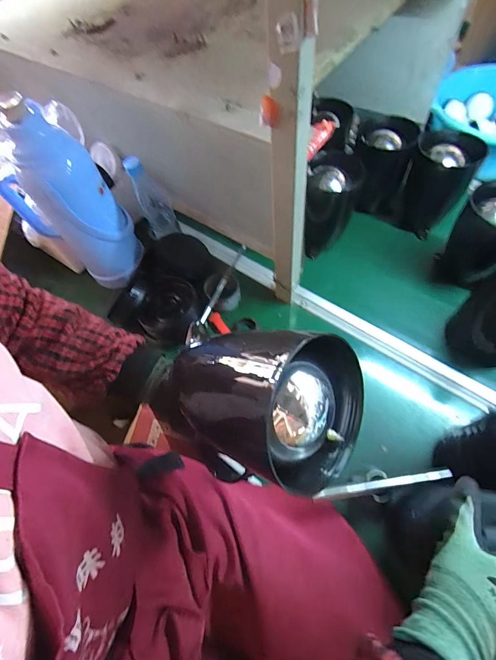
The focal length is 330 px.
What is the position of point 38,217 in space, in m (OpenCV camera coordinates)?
(-0.402, -0.218, 0.628)

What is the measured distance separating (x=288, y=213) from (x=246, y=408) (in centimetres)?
37.0

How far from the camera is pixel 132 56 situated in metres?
0.56

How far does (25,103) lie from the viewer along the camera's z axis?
0.46 metres

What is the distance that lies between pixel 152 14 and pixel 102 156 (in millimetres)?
276

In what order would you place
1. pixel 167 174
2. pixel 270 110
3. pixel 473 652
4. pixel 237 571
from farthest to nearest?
1. pixel 167 174
2. pixel 237 571
3. pixel 270 110
4. pixel 473 652

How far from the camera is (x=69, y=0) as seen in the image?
65.3 cm

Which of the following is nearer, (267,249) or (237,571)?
(237,571)

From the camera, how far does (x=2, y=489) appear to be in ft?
0.63

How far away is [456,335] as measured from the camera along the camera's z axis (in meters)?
0.58

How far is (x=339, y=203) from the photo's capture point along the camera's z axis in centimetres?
63.6

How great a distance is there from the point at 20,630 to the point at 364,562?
39.9 centimetres

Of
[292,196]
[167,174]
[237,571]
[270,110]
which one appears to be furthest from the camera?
[167,174]

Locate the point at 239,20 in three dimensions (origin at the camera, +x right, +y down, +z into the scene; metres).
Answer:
(-0.015, -0.532, 0.544)

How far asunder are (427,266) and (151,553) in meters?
0.69

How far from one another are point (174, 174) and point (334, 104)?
0.35 meters

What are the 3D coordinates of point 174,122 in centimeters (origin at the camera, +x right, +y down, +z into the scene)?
(-12.3, -35.0, 54.1)

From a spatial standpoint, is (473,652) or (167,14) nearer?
(473,652)

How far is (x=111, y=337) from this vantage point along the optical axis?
41.4 centimetres

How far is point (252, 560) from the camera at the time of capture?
17.03 inches

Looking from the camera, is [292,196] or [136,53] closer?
[292,196]

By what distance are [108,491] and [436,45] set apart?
2.673 ft

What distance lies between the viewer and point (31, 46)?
619mm
